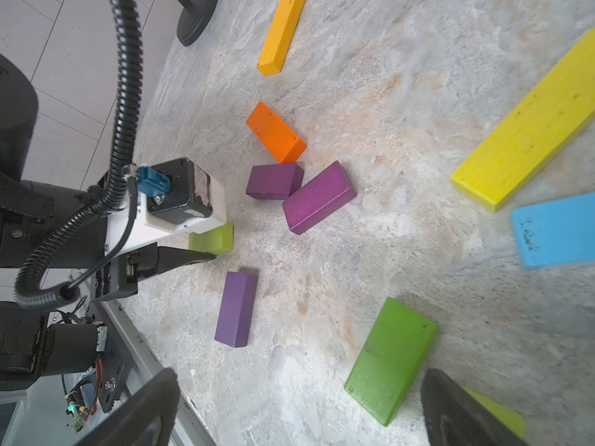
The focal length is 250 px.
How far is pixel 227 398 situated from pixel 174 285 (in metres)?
0.16

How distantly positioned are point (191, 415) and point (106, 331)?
0.23 metres

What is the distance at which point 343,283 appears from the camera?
0.19 metres

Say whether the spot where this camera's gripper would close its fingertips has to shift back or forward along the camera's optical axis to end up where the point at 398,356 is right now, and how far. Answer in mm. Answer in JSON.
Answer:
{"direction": "forward", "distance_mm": 48}

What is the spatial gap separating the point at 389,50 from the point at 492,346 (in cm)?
22.1

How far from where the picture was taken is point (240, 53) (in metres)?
0.39

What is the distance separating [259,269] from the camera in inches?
9.54

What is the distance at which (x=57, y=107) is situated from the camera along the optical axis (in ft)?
1.78

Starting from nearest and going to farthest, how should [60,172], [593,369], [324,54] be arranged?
[593,369]
[324,54]
[60,172]

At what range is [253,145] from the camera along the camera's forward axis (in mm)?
304

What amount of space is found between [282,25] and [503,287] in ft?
1.08

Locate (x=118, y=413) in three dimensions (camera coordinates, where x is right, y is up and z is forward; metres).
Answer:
(-0.050, -0.050, 0.068)

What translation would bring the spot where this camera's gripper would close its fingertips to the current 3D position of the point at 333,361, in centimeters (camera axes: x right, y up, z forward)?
(2.5, -3.7, 8.2)

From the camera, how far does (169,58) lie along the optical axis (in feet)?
1.95

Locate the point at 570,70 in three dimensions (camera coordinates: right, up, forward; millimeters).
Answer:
(140, 72, 131)

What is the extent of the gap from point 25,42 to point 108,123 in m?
0.17

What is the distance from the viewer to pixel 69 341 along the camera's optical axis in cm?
34.5

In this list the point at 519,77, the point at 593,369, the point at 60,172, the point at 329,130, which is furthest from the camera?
the point at 60,172

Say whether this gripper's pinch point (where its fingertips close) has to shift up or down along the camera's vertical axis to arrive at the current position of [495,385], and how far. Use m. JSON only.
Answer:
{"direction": "down", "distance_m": 0.022}

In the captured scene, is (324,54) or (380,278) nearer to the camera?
(380,278)

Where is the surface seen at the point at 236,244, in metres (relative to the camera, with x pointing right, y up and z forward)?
(-0.067, -0.023, 0.273)

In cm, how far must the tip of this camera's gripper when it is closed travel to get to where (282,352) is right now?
11.9

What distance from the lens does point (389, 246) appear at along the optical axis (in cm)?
17.4

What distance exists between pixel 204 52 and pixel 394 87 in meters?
0.41

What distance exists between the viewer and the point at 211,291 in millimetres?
277

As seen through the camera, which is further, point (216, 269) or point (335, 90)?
point (216, 269)
